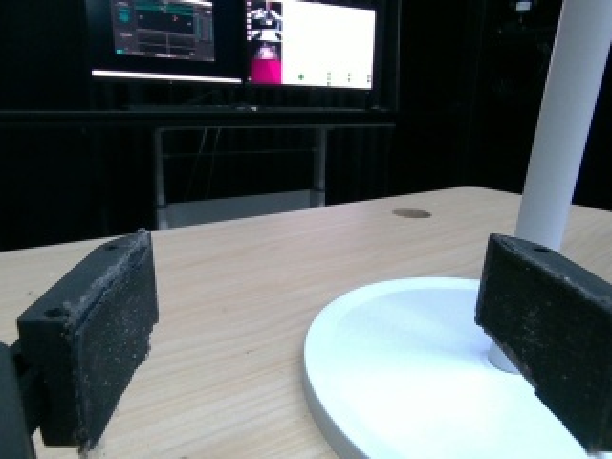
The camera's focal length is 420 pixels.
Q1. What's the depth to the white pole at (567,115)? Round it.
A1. 18 centimeters.

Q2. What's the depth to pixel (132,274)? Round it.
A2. 8 centimeters.

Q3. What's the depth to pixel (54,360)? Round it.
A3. 6 centimeters.

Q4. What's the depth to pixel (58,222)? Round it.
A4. 114 centimeters.

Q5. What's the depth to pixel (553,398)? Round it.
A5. 8 centimeters.

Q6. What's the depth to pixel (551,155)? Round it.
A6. 19 centimeters.

